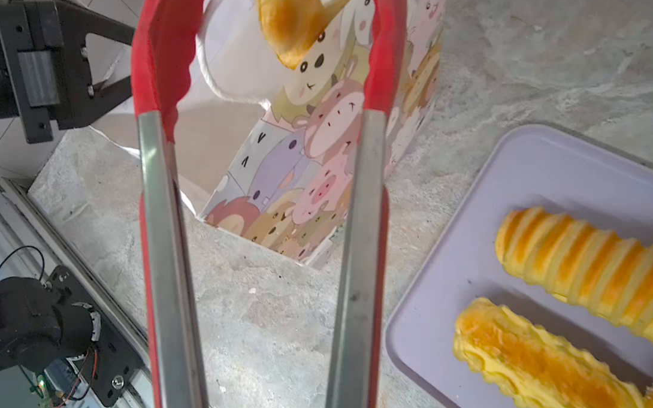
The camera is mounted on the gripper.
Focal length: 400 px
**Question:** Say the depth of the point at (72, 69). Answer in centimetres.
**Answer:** ~23.1 centimetres

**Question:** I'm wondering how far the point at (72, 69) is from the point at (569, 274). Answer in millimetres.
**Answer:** ~401 millimetres

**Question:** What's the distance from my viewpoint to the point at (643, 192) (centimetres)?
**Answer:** ~41.4 centimetres

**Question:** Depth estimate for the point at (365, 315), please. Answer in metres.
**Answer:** ~0.083 metres

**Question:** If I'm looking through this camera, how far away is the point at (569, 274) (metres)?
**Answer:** ~0.365 metres

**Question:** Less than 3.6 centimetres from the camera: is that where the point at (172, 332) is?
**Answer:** no

